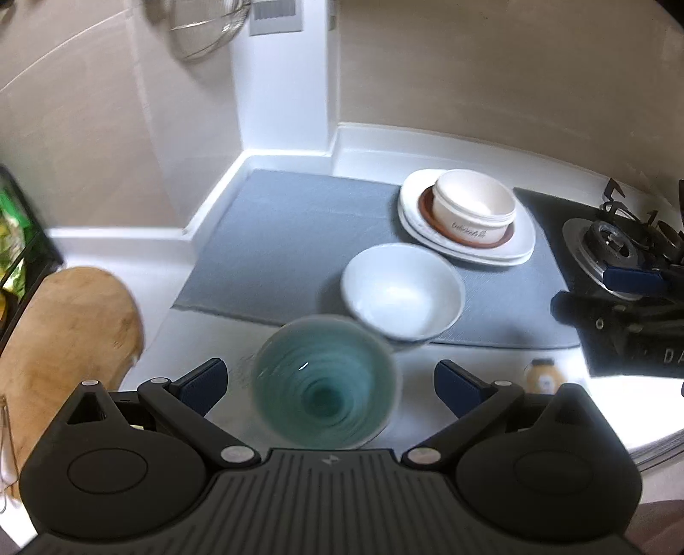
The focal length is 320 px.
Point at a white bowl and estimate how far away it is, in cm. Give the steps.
Location: (402, 290)
Edges: (349, 263), (457, 318)
Apparent span = √((457 − 349)² + (318 − 263)²) = 121 px
Real span ≈ 11.7 cm
Depth = focal length × real span ÷ apparent span = 320 × 11.7 ÷ 121 = 30.9 cm
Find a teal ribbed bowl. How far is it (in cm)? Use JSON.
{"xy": [326, 386], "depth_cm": 27.7}
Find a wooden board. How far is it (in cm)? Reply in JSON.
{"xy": [79, 330], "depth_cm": 29.7}
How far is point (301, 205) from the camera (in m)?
0.460
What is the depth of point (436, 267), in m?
0.318
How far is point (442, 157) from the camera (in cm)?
59.5
